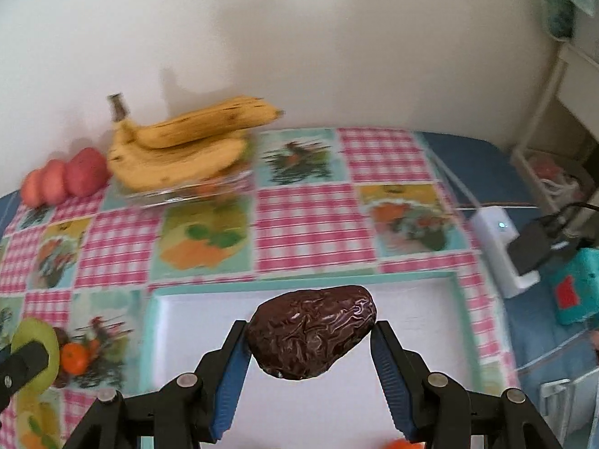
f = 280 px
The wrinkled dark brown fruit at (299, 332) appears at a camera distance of 103mm.
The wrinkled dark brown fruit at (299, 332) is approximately 35mm in width.
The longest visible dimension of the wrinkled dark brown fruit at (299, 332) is 54mm.
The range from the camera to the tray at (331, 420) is 206mm.
